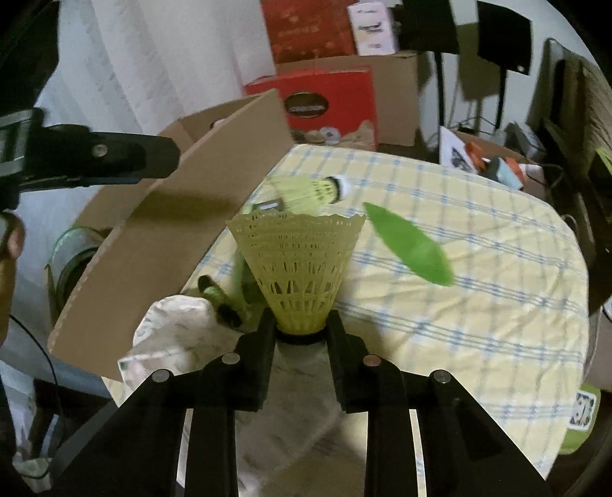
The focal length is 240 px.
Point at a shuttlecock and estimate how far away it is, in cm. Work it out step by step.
Pixel: (296, 256)
Edges: (289, 333), (296, 214)
Apparent span = √((296 - 289)² + (333 - 214)²) = 119 px
True span ≈ 5.5 cm
Distance = focal length × true span / apparent span = 240 × 5.5 / 119 = 11.1 cm
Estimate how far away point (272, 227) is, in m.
0.104
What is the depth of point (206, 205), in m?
0.212
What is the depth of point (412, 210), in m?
0.204
